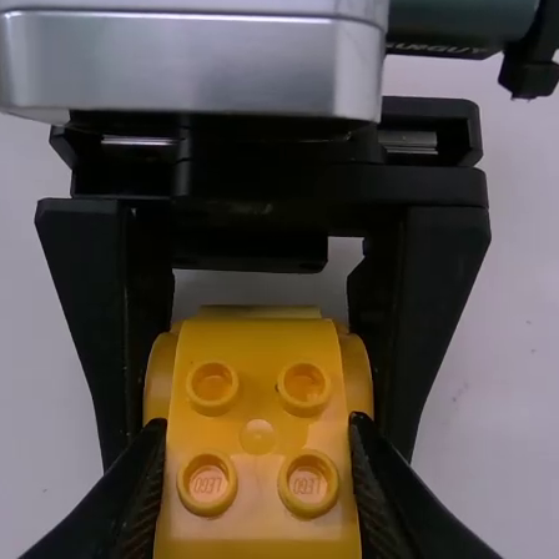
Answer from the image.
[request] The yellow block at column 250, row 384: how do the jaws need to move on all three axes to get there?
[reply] Left 1 millimetre, up 13 millimetres and forward 2 millimetres
